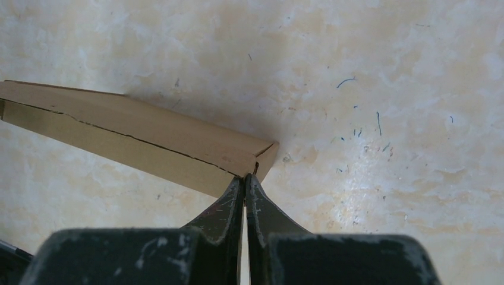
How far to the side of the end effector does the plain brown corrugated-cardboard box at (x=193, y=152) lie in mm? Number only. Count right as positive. -32
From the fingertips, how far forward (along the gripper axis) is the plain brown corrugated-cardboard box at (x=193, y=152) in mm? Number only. 18
